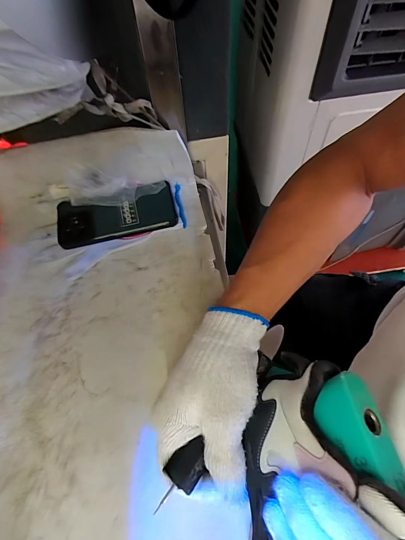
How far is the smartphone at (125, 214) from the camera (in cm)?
44.0
